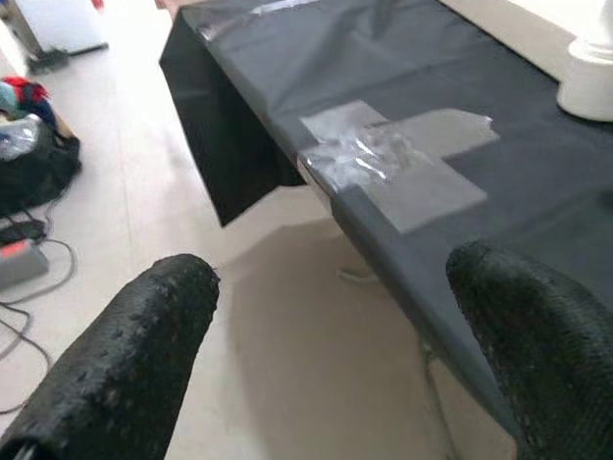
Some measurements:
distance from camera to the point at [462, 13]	18.0 inches.
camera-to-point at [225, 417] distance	34.7 inches.
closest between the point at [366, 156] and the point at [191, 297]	The point at [191, 297].
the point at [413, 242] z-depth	8.4 inches.
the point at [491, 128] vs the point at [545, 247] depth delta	3.4 inches.
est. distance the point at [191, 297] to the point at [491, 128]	10.5 inches.
